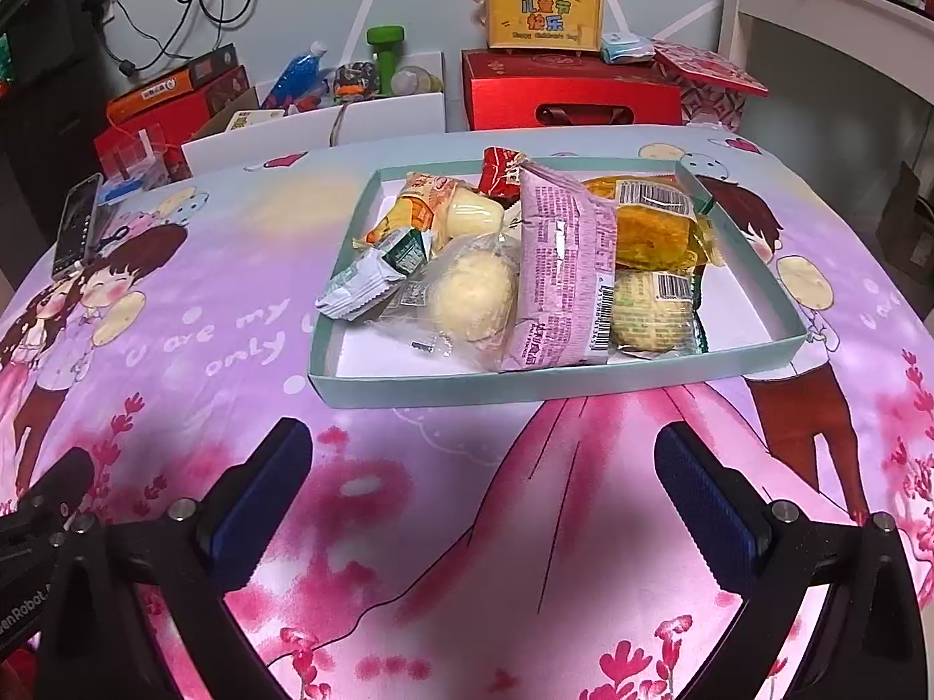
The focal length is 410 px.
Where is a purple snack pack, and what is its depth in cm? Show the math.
Position in the image: (567, 228)
Endpoints: (554, 367), (572, 178)
Span in the image = sqrt((572 - 554)^2 + (367 - 178)^2) = 190 px
Real span: about 9.1 cm
Depth = focal length * real span / span in the image = 410 * 9.1 / 190 = 19.6 cm
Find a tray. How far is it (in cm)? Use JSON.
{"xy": [365, 383], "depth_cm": 20.1}
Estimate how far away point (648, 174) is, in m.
0.363
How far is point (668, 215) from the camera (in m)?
0.215
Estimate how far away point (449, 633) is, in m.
0.131
